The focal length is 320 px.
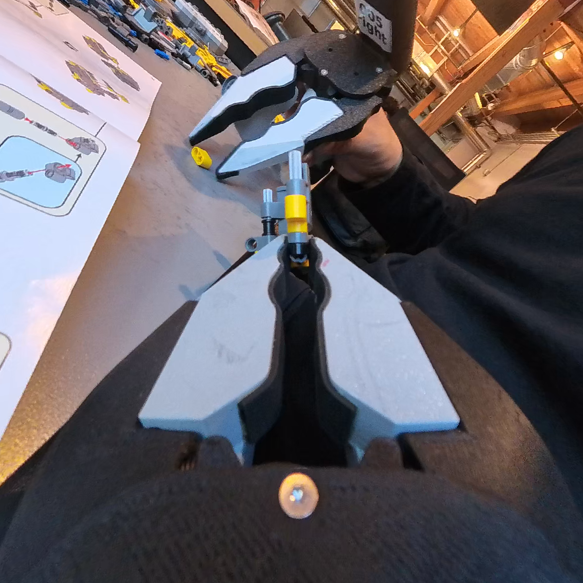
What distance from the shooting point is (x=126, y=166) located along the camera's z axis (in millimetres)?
104

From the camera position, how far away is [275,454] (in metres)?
0.122

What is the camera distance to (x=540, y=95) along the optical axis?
4.285 meters

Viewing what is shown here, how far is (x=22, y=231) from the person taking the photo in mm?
77

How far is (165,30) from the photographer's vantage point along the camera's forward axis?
39.3 cm

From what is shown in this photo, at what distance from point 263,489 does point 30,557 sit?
34 millimetres

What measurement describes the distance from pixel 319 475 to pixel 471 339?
0.160 metres

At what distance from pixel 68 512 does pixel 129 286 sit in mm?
72

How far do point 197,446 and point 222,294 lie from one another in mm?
45

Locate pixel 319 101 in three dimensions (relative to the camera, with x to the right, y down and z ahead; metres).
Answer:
(0.022, -0.143, 0.232)

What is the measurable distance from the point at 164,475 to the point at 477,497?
0.051m

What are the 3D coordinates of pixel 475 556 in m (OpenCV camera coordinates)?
(0.025, 0.036, 0.046)

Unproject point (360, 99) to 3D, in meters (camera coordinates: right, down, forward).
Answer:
(0.052, -0.145, 0.233)

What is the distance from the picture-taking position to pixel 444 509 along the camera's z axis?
0.050m

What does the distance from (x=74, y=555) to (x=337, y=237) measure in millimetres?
1217

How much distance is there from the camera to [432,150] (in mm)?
1389

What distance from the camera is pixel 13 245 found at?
7.4 centimetres

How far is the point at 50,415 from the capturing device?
0.251 ft
